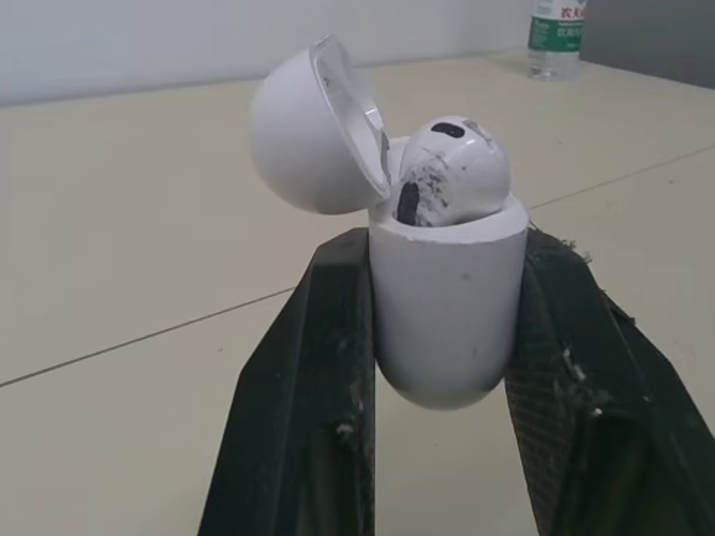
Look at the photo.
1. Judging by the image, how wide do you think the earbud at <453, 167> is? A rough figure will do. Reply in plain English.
The earbud at <453, 167> has a width of 14mm.
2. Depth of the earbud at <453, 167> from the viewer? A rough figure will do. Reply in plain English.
The earbud at <453, 167> is at a depth of 71mm.
